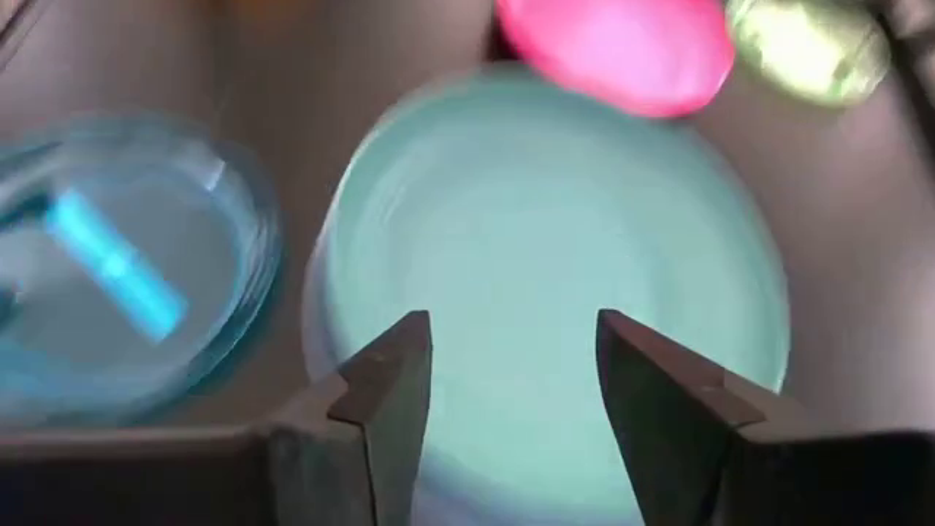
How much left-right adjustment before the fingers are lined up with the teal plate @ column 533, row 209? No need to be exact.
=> Should be 3 centimetres to the right.
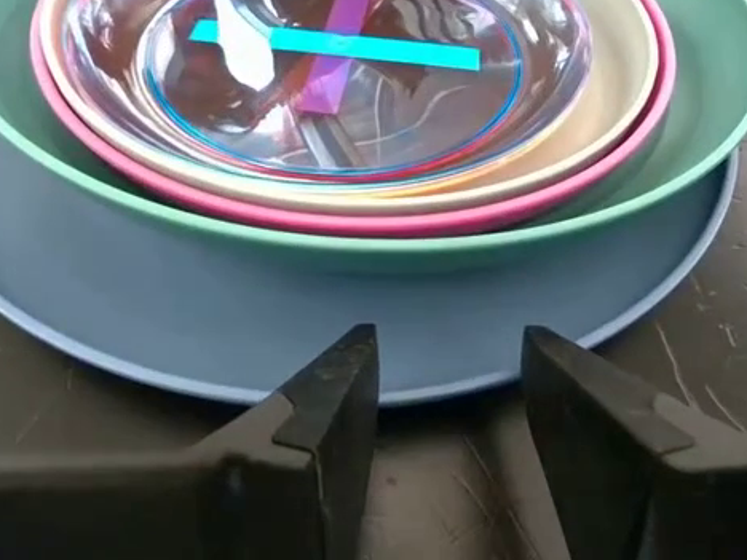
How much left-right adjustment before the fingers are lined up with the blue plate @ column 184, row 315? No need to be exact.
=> Should be 7 centimetres to the left.
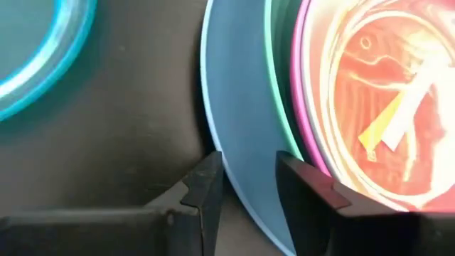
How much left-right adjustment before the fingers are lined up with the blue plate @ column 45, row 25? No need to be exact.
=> Should be 10 centimetres to the left.
